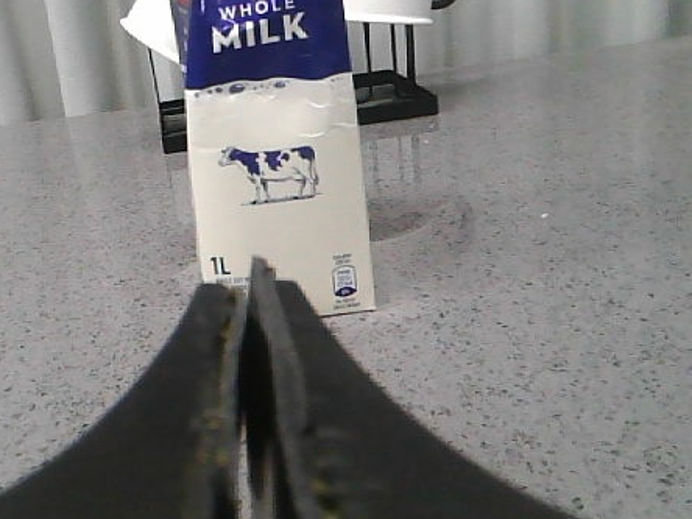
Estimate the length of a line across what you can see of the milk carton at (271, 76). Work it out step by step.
Physical size ≈ 6.5 cm
Endpoints: (184, 85), (349, 69)
Size in pixels = √((349 − 184)² + (85 − 69)²) = 166 px
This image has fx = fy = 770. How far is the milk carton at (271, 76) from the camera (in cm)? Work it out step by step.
Depth = focal length × physical size / size in pixels = 770 × 6.5 / 166 = 30.2 cm
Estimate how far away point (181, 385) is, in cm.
8.3
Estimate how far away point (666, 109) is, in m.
0.571
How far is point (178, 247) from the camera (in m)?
0.436
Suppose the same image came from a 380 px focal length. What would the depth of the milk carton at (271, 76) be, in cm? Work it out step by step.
Depth = focal length × physical size / size in pixels = 380 × 6.5 / 166 = 14.9 cm
